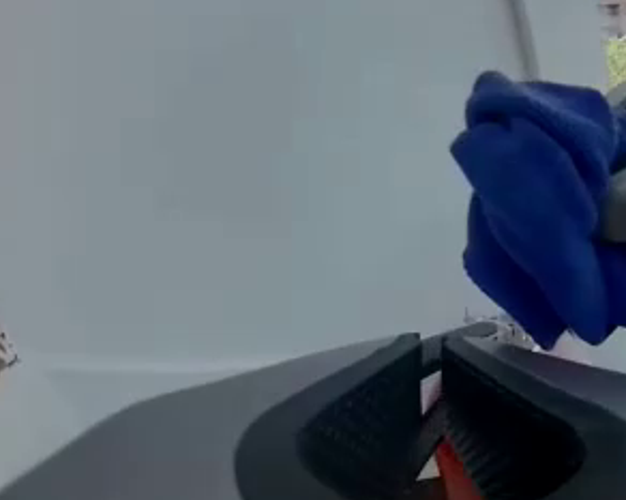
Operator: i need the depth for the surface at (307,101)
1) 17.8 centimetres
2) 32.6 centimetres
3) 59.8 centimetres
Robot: 2
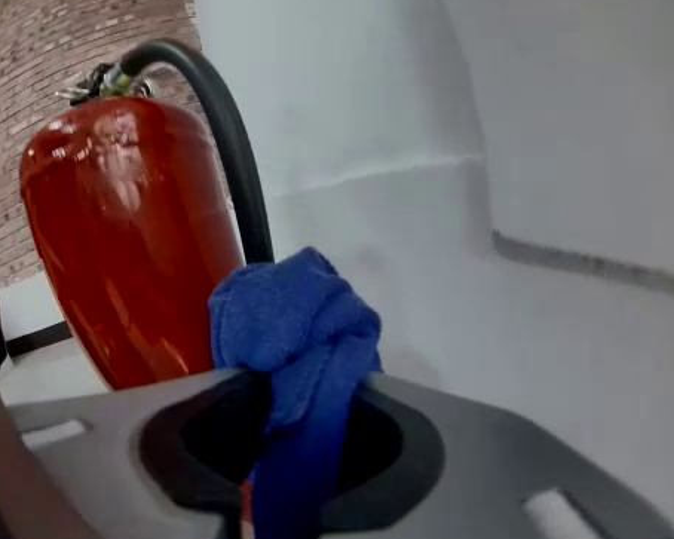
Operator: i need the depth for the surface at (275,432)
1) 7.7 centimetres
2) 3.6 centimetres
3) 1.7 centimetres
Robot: 1
